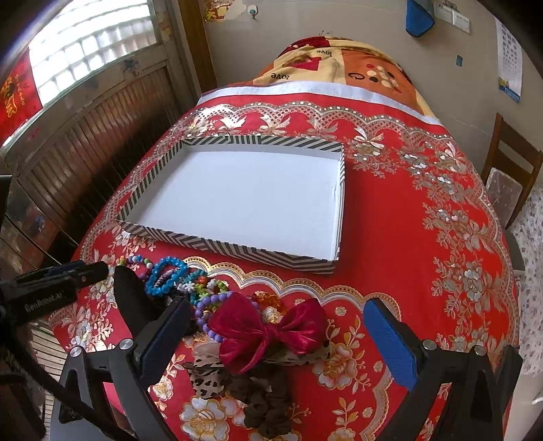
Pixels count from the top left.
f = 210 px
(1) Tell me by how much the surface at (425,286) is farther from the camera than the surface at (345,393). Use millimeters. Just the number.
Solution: 48
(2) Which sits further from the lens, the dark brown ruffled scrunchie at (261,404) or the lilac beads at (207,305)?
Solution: lilac beads
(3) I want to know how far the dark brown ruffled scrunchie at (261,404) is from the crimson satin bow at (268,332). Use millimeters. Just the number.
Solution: 71
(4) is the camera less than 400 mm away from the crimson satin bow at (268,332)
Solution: Yep
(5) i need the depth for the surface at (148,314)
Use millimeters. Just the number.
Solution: 189
